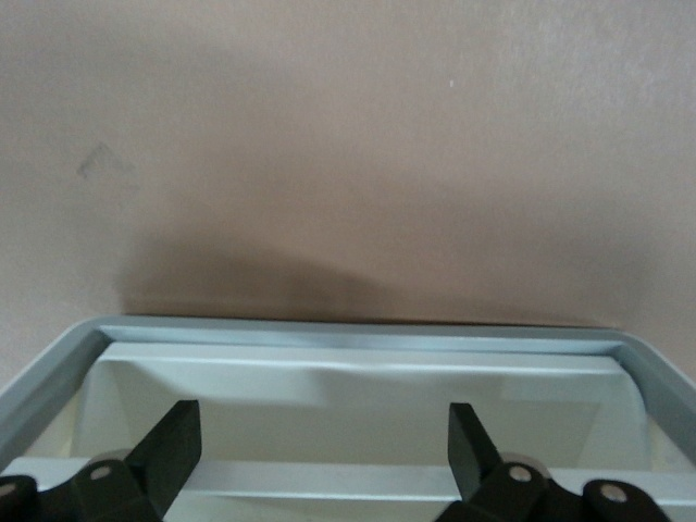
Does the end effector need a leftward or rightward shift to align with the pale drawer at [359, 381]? Right.
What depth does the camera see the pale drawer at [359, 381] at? Roughly 20.3 cm.
